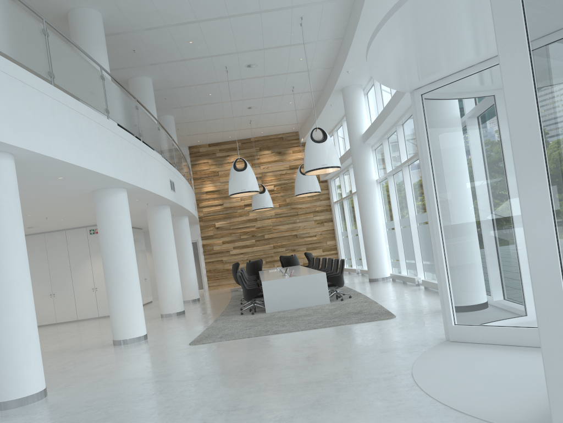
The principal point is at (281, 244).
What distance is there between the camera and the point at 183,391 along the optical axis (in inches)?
215

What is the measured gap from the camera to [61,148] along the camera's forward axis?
22.7 ft

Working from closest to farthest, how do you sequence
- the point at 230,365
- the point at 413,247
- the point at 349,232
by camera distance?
the point at 230,365 < the point at 413,247 < the point at 349,232

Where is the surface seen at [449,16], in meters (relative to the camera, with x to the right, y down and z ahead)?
(1.39, -1.89, 4.03)

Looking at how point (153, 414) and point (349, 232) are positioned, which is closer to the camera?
point (153, 414)

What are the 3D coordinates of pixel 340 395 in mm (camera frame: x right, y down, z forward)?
(548, 1392, 4521)

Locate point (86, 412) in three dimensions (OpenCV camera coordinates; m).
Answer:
(-2.07, 1.77, 5.17)

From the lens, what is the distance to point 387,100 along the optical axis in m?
13.9

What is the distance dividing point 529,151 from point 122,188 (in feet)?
27.2

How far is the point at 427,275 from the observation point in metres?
12.5

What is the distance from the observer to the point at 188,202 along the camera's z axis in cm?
1626

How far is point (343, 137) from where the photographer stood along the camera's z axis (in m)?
19.9

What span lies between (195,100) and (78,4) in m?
6.77

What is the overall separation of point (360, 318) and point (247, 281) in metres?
6.33

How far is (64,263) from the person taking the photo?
1620cm

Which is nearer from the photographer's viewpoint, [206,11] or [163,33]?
[206,11]

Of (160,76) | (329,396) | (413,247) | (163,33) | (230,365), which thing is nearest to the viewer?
(329,396)

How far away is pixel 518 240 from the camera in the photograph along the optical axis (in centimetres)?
525

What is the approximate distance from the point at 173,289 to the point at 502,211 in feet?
32.5

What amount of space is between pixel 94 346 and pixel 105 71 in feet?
17.7

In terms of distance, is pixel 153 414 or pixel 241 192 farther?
pixel 241 192

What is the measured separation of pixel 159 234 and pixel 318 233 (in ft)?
34.2

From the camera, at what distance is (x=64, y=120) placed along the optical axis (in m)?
7.12
